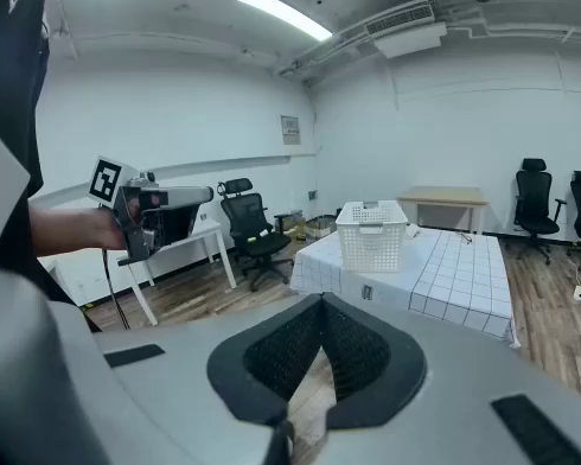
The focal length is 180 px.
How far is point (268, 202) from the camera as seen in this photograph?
10.561 feet

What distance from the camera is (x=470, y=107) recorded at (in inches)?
51.78

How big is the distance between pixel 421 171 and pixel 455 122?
0.911 metres

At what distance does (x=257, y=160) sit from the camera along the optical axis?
115.49 inches

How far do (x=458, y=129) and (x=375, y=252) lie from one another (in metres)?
2.664

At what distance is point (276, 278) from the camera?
213.8 cm

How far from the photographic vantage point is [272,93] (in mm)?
2695

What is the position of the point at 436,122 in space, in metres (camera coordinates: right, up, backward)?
(2.090, 1.566, -1.760)

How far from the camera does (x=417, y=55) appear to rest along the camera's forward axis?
1479mm

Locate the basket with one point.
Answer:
(371, 236)

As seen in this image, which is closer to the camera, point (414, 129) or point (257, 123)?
point (414, 129)

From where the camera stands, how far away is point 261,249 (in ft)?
6.144

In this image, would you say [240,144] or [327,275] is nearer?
[327,275]

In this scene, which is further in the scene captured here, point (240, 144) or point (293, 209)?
point (293, 209)

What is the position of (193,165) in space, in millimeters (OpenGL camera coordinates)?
(-1409, 912, -2365)

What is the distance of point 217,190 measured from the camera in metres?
2.403

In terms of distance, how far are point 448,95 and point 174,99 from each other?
12.664 ft

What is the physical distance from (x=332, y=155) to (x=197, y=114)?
2530mm
